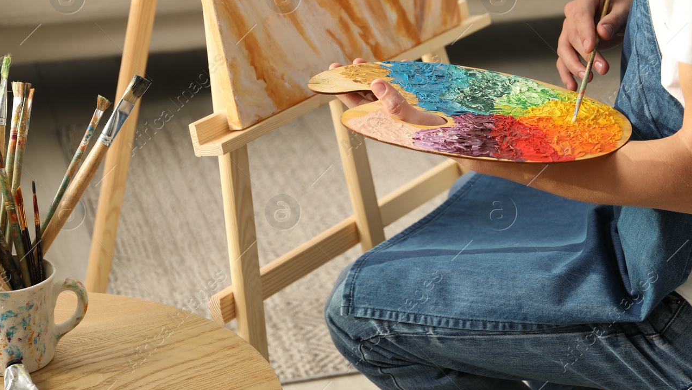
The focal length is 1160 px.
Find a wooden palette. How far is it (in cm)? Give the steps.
Location: (479, 113)
Opposite edges: (308, 84), (629, 136)
Size in pixels = √((629 − 308)² + (136 − 84)²) = 325 px
True size ≈ 36.7 cm
Distance from the camera = focal length × true size / size in pixels = 1160 × 36.7 / 325 = 131.0 cm
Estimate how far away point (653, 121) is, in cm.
129.8
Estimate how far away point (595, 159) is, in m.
1.247
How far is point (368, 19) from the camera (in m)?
1.620
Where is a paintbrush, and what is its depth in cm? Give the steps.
Location: (95, 157)
Opposite edges: (43, 251), (142, 76)
Size in pixels = √((142 − 43)² + (251 − 76)²) = 201 px
True size ≈ 20.9 cm
Distance from the camera = focal length × true size / size in pixels = 1160 × 20.9 / 201 = 120.6 cm
